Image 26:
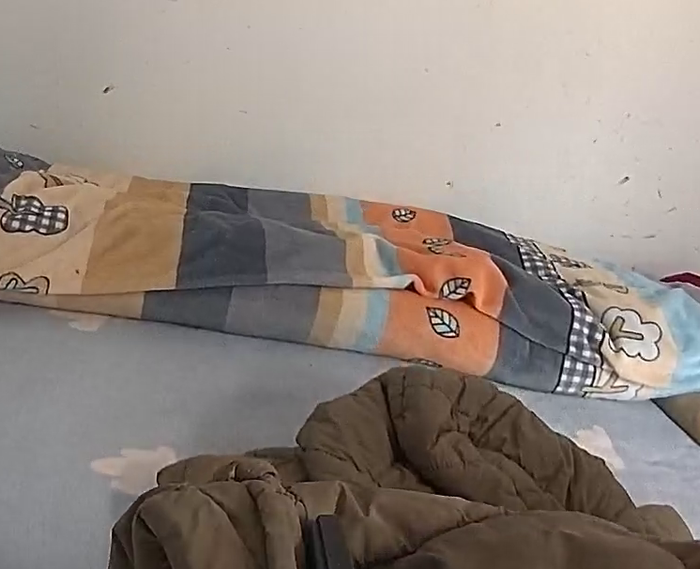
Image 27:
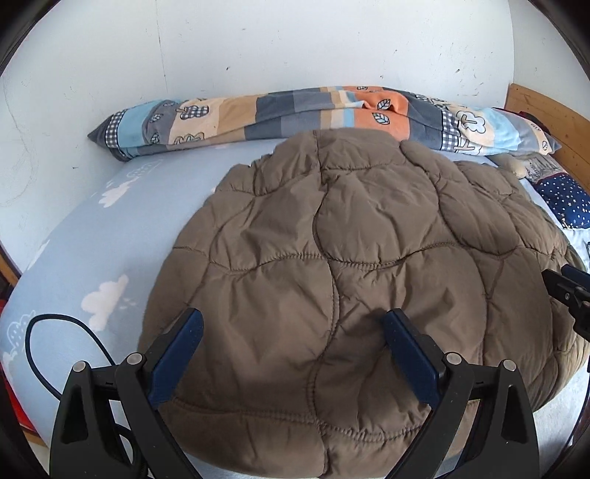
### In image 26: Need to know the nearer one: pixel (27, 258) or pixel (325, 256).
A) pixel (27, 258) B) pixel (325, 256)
A

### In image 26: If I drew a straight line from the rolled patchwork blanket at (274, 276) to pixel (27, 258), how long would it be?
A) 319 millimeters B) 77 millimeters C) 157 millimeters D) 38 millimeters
A

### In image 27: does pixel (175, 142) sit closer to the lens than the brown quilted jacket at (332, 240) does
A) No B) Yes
A

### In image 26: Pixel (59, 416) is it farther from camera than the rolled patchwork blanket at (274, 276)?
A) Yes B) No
B

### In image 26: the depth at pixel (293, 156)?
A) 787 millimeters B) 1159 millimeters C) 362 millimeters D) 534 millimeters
B

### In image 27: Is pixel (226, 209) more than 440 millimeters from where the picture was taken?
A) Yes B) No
B

